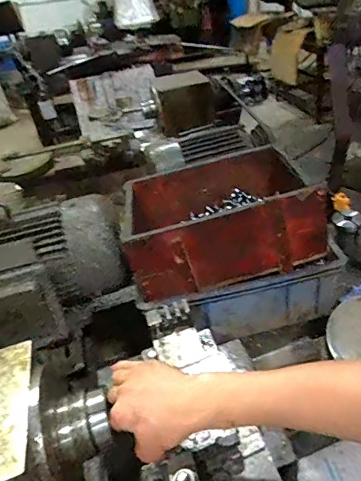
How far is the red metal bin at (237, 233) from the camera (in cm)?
80.4
